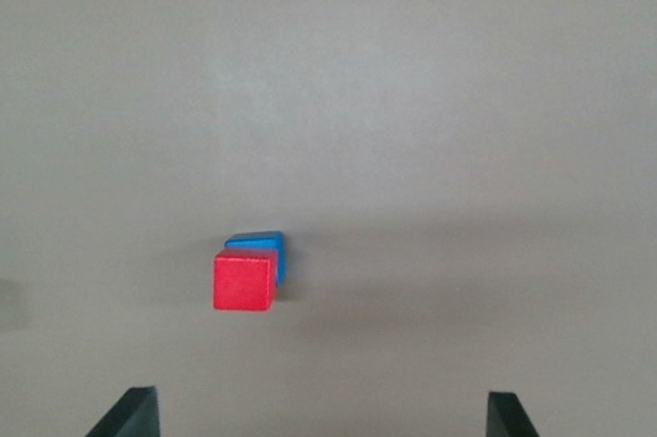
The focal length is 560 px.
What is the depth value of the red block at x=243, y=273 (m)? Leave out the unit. 0.489
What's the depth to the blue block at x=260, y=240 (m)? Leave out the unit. 0.541
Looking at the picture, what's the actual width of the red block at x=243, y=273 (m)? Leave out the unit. 0.053
